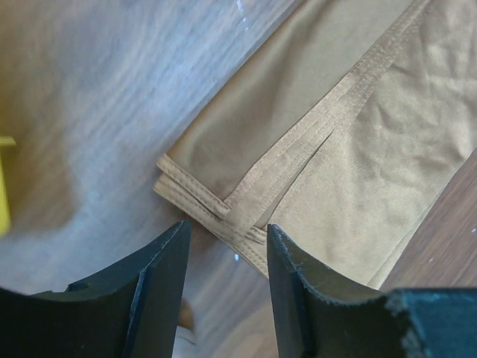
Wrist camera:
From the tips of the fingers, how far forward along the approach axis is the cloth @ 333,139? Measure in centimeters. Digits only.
7.3
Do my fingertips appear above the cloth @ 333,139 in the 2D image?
no
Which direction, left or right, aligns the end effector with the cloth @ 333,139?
right
